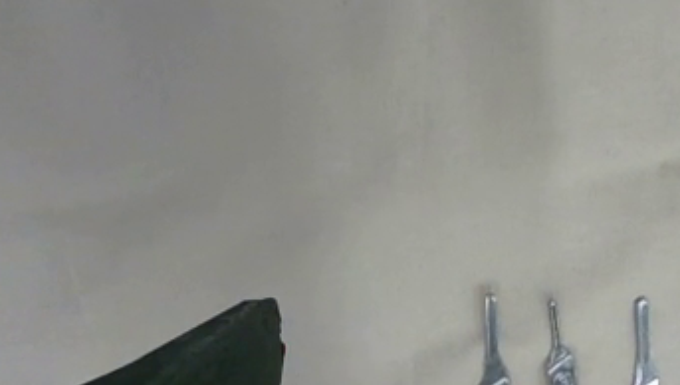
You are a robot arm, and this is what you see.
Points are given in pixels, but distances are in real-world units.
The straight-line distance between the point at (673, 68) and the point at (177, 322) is 16.8 centimeters.
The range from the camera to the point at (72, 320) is 28.0 centimeters.
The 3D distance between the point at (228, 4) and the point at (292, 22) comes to 1.7 centimeters.
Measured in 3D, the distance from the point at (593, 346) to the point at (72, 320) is 16.2 centimeters.
